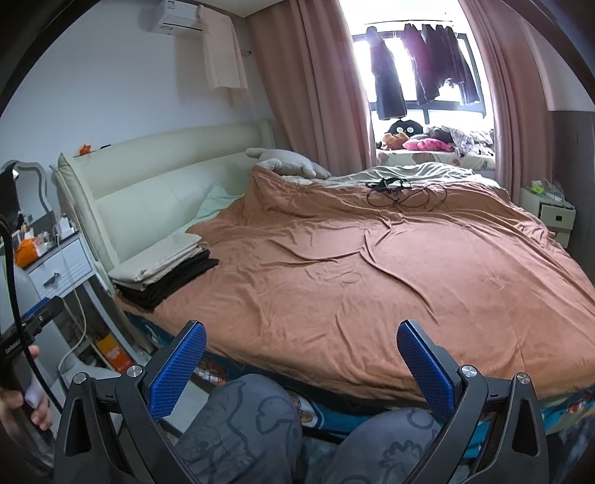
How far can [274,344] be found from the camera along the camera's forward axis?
17.11 inches

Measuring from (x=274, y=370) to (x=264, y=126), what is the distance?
2108 millimetres

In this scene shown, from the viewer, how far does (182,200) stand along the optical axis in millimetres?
1225

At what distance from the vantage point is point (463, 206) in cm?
83.3

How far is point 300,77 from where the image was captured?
62.66 inches

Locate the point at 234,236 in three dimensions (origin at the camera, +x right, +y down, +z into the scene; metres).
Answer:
(-0.304, -0.099, 1.063)

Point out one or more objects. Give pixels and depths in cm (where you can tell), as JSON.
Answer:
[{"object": "wide brown sheet", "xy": [372, 272], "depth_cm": 60.0}, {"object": "small cabinet", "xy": [554, 216]}, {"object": "grey pillow", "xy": [286, 162], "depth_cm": 145.8}]

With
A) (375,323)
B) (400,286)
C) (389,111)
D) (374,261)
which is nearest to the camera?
(375,323)

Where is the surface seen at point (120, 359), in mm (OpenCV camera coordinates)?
(-902, 517, 824)

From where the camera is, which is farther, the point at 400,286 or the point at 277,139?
the point at 277,139

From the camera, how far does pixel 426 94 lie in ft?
4.958

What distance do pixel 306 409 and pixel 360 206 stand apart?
2.961 ft

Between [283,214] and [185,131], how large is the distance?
941 millimetres

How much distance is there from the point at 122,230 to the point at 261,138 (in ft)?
5.022

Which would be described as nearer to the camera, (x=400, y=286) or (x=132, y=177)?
(x=400, y=286)

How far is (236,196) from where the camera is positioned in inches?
62.18

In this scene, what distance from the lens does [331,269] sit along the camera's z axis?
651 millimetres

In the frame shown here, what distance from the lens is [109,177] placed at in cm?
85.1
